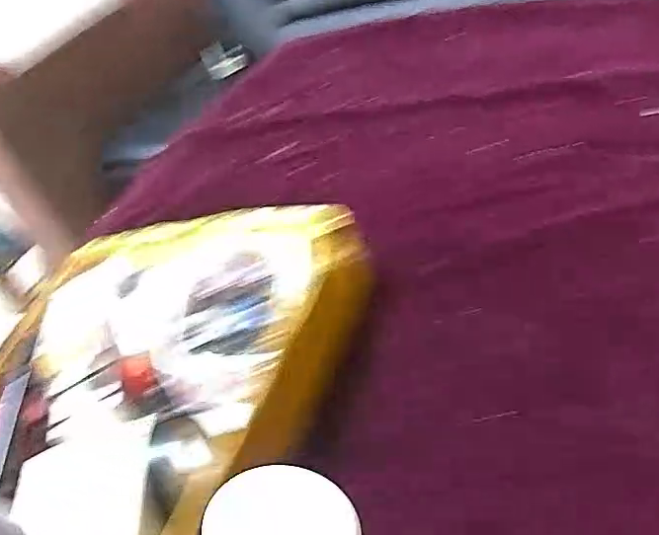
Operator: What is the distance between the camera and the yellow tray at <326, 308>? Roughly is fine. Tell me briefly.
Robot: Around 31cm.
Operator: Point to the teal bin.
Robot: I can't see the teal bin here.
